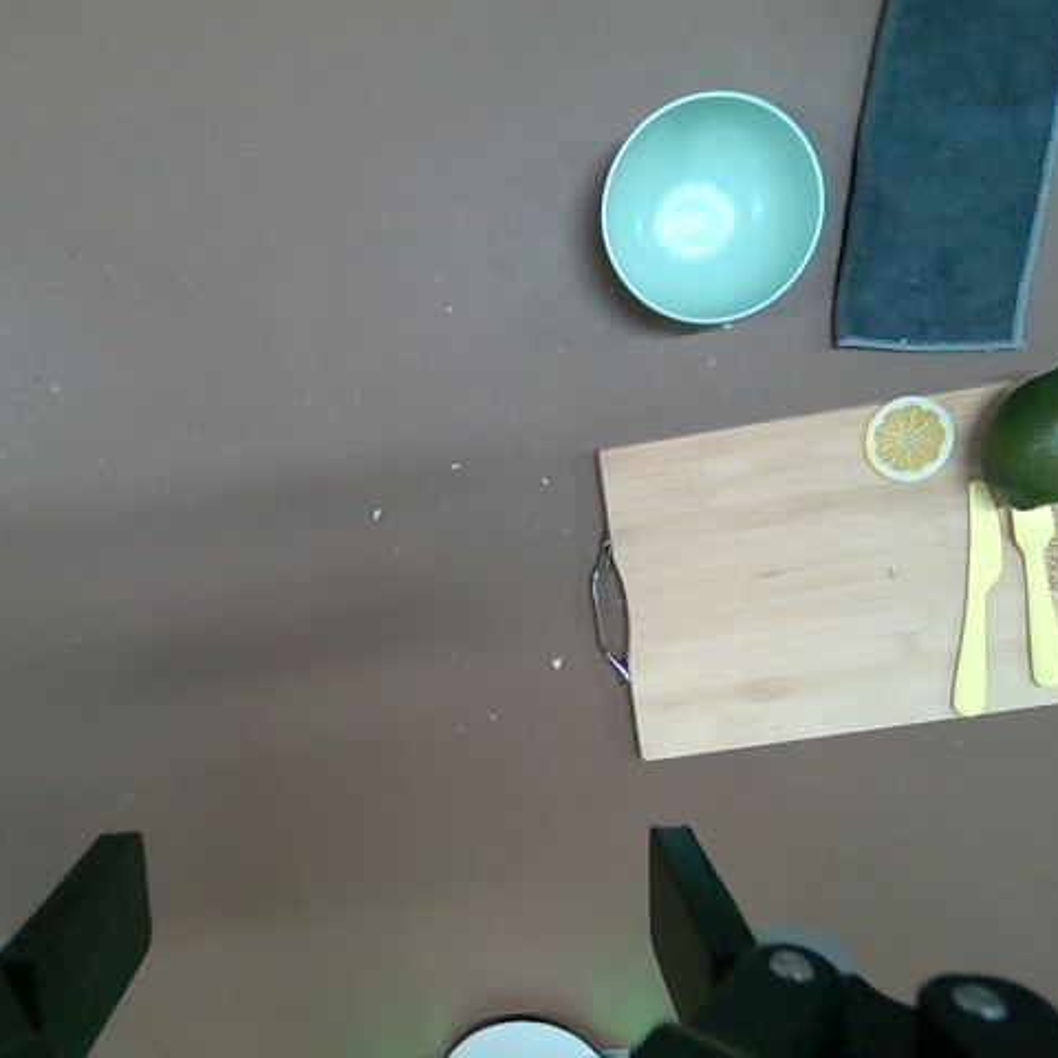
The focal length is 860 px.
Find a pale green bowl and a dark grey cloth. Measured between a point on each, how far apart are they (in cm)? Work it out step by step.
Pale green bowl: at (713, 192), depth ≈ 55.1 cm
Dark grey cloth: at (968, 82), depth ≈ 53.5 cm
Offset in the image plane ≈ 17.1 cm
Depth offset = 55.1 − 53.5 = 1.6 cm
Distance = √(offset in the image plane² + depth offset²) = √(17.1² + 1.6²) = 17.2 cm
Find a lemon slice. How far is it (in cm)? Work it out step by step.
Position in the image: (909, 439)
Edge pixels: (867, 438), (953, 438)
Span in pixels = 953 − 867 = 86 px
True span ≈ 5.8 cm
Depth = focal length × true span / span in pixels = 860 × 5.8 / 86 = 58.0 cm
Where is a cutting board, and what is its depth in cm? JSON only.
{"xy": [796, 578], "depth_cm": 60.2}
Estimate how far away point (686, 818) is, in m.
0.66
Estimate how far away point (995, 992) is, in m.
0.09
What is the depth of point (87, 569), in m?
0.64
